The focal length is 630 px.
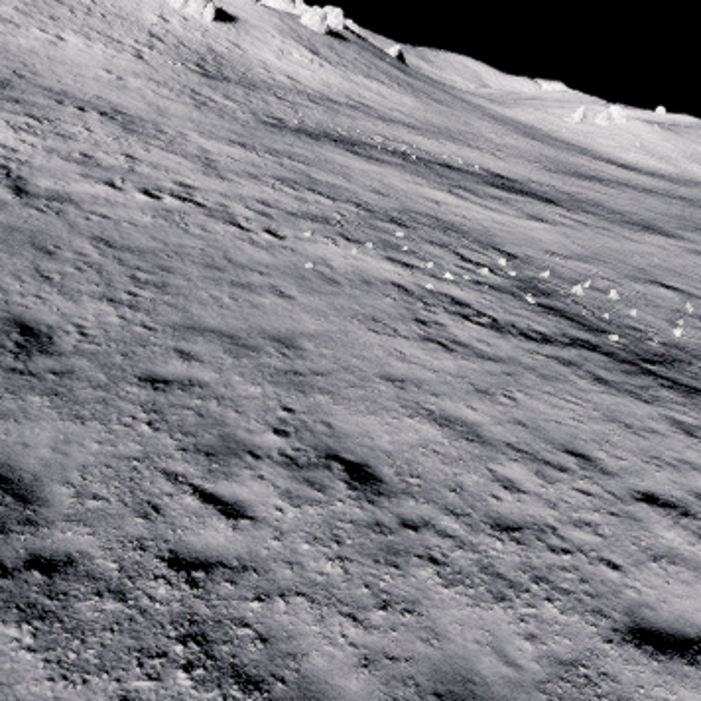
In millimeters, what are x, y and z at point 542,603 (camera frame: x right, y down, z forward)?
(2277, 3000, 7080)

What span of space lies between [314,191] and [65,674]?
68.6ft

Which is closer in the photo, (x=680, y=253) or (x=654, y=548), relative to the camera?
(x=654, y=548)

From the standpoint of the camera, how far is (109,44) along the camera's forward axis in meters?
45.8

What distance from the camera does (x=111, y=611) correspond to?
604 cm

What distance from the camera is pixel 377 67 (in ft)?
246

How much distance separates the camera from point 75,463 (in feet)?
26.1

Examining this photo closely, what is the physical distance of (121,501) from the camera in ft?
24.6

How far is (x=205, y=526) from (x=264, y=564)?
0.88 metres

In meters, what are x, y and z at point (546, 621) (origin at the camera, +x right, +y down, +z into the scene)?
(2.25, 3.10, 6.83)

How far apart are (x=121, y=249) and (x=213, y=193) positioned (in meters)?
6.54

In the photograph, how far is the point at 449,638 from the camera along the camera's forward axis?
20.9 feet

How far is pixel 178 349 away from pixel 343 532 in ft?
16.9

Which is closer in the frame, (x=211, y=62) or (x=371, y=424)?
(x=371, y=424)

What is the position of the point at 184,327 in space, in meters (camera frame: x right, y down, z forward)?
(-3.04, -0.38, 12.11)

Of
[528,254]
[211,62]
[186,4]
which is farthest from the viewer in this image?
[186,4]

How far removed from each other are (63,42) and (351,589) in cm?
4596

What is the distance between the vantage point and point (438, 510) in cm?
836

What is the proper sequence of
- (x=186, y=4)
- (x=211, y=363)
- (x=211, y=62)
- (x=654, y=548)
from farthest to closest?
1. (x=186, y=4)
2. (x=211, y=62)
3. (x=211, y=363)
4. (x=654, y=548)

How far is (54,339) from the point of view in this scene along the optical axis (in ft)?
35.5

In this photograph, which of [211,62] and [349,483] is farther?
[211,62]

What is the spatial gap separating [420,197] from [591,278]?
9.29m

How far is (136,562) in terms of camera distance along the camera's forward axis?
262 inches
